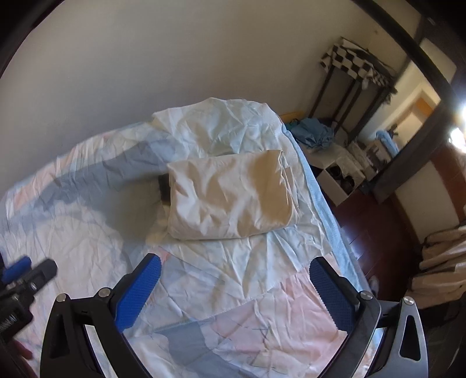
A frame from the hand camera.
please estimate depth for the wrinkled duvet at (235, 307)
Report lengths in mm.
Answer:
308 millimeters.
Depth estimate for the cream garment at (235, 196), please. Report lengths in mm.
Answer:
Looks like 357 millimeters.
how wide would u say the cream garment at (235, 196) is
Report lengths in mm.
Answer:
Close to 175 millimeters.
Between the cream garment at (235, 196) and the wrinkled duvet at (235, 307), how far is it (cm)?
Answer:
~22.5 centimeters
